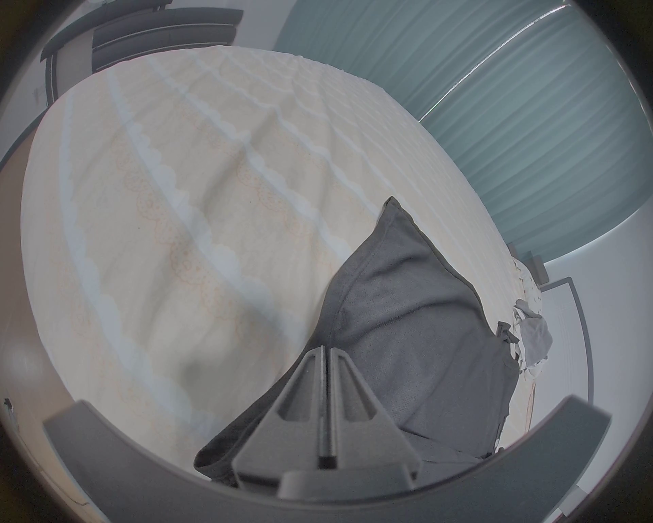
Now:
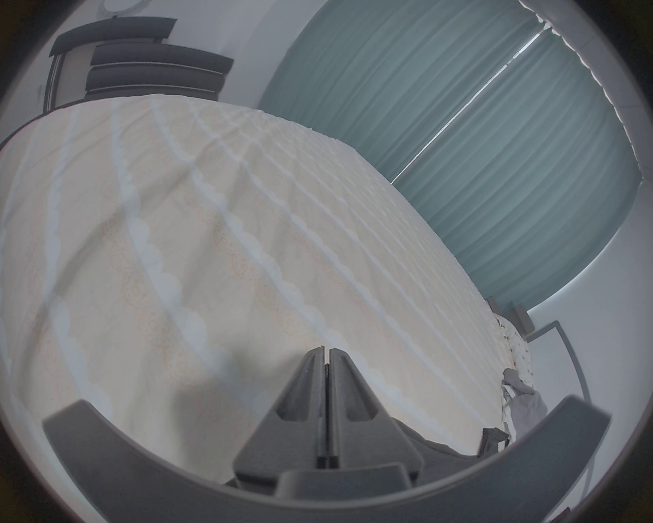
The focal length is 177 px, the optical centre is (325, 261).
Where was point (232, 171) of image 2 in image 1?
[317, 102]
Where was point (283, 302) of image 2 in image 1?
[374, 174]
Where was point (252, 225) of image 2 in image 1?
[345, 134]
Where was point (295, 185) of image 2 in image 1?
[355, 115]
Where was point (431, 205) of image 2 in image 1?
[457, 146]
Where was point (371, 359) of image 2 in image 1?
[421, 218]
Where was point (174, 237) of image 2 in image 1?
[311, 133]
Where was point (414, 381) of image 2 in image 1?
[446, 245]
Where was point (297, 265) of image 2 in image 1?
[374, 159]
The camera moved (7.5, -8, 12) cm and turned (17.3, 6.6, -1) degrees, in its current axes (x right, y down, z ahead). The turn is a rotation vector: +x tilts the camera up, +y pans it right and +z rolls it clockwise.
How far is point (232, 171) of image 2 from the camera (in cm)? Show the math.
Match in image 1: (317, 102)
Lens distortion: too large to triangulate
Depth ≈ 19.1 cm
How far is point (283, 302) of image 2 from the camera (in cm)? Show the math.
Match in image 1: (374, 174)
Lens distortion: too large to triangulate
Depth ≈ 13.8 cm
